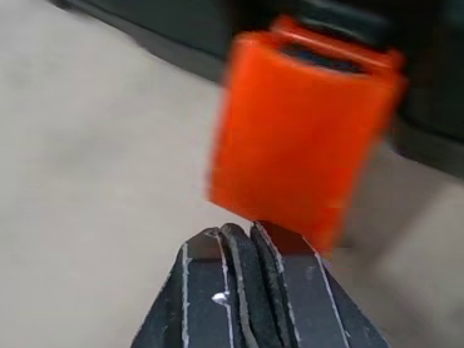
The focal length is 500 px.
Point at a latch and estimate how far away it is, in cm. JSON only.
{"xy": [299, 132], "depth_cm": 8.2}
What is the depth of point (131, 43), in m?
0.15
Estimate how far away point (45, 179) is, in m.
0.14
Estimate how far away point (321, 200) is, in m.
0.08
